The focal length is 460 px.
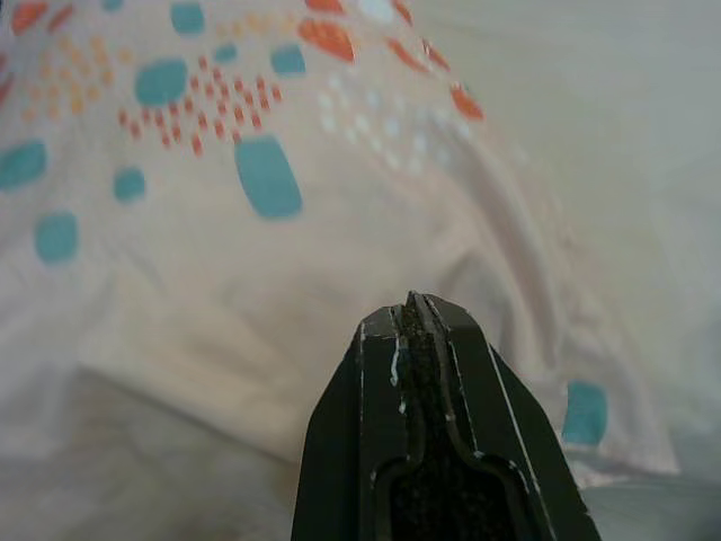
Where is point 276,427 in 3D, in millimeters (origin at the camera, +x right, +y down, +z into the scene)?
(-37, 66, 194)

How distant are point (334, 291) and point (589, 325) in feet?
0.39

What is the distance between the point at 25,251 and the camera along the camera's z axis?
7.40 inches

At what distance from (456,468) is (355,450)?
0.046 ft

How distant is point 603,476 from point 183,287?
217 mm

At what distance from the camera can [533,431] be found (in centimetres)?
6.4

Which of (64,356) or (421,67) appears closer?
(64,356)

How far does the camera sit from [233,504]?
24.4 cm

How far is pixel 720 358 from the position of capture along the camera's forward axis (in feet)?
0.85

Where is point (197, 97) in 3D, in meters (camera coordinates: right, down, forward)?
(-0.075, -0.080, 0.205)

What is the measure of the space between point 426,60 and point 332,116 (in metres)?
0.11

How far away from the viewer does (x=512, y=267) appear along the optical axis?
204mm

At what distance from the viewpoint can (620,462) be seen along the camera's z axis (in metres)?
0.21

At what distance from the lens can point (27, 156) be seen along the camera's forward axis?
209 millimetres

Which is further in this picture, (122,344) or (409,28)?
(409,28)

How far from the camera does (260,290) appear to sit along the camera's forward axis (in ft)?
0.60

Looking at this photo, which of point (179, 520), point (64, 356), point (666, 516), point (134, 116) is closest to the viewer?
point (64, 356)

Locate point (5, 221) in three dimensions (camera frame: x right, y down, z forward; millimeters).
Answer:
(-157, -23, 197)

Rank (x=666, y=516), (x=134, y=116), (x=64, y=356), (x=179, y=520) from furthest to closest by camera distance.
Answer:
(x=666, y=516) > (x=179, y=520) > (x=134, y=116) > (x=64, y=356)

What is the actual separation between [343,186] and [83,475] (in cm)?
16.9

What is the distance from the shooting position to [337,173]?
19.1 cm

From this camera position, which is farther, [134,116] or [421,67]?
[421,67]

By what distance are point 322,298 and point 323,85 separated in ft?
0.32
